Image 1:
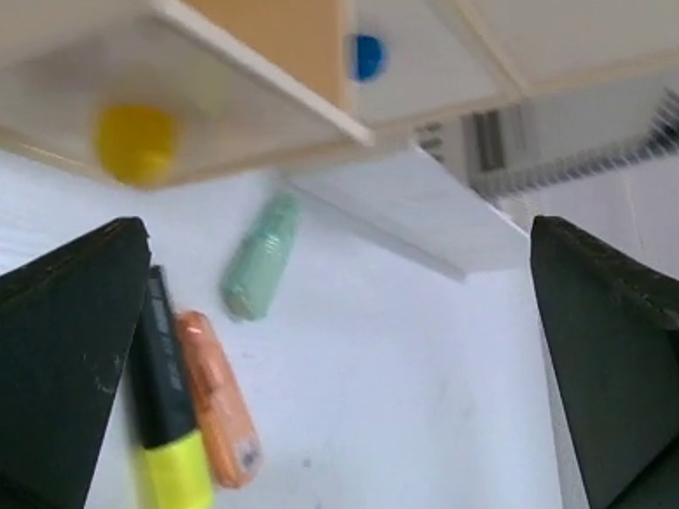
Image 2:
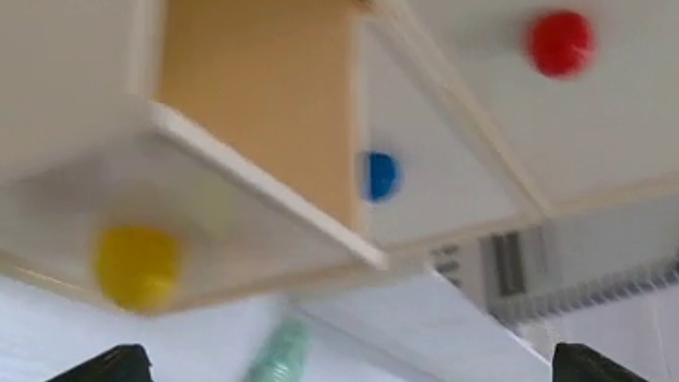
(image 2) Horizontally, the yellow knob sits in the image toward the left.
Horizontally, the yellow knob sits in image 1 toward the left.
